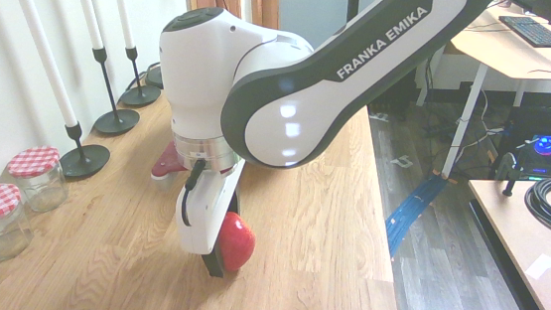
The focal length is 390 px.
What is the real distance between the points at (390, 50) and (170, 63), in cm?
21.3
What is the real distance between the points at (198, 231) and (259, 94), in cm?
18.7
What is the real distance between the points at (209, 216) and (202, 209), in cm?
2.3
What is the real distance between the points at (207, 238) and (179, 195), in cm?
5.8
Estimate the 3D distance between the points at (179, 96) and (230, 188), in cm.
16.4
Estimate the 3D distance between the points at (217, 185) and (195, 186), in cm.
4.5
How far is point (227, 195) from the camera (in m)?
0.506
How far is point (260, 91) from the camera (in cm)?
32.5
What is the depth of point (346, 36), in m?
0.312
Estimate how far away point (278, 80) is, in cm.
32.3
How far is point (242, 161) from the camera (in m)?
0.578
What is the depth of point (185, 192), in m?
0.413
